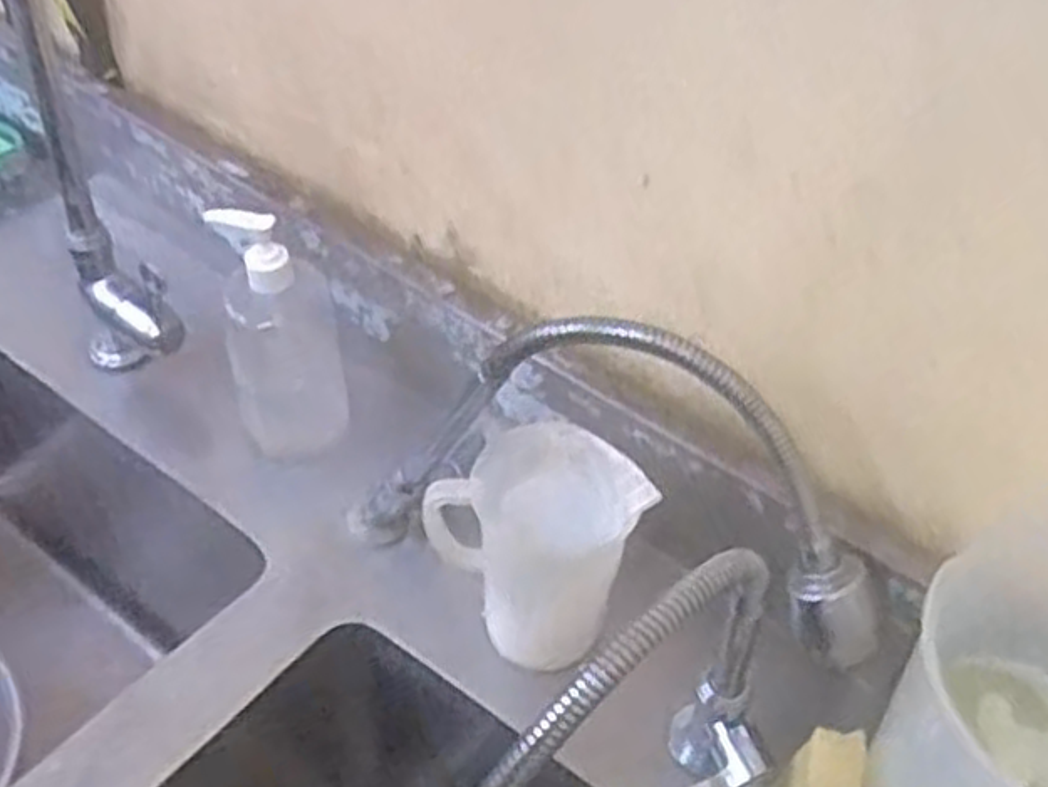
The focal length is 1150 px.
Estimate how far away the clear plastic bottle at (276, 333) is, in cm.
73.8
